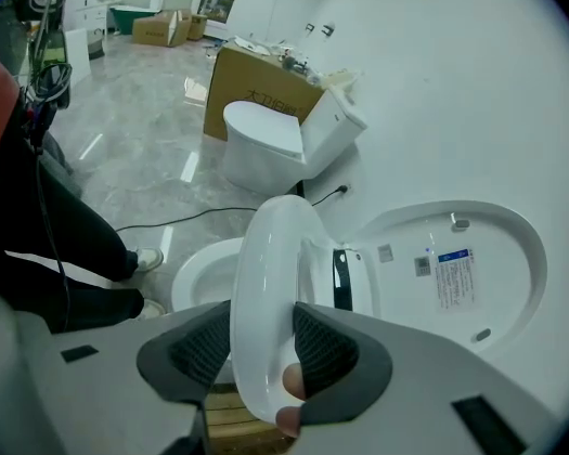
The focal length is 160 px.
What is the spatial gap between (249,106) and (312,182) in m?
0.61

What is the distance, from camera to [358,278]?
0.47m

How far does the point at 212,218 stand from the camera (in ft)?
2.77

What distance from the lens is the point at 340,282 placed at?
45.3cm

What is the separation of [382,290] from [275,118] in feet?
3.04

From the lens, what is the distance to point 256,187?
101.6 cm

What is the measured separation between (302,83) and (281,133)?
38.2 centimetres

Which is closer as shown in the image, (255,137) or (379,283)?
(379,283)

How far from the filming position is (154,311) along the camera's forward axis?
499mm

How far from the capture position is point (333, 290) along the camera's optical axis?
1.455 ft

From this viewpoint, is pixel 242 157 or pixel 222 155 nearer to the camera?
pixel 242 157

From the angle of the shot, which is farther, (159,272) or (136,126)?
(136,126)

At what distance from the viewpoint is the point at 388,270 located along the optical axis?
428 millimetres

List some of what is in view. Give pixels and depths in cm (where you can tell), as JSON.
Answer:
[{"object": "toilet seat", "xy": [268, 276]}, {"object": "lid", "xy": [450, 265]}, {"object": "bowl", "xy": [198, 270], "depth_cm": 38.7}]

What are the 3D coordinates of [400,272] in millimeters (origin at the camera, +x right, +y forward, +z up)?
(320, 402, -122)

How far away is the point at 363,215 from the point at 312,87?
786 mm

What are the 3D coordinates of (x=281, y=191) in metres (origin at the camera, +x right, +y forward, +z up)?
(-0.019, 1.050, 0.236)

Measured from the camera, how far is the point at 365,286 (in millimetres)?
469
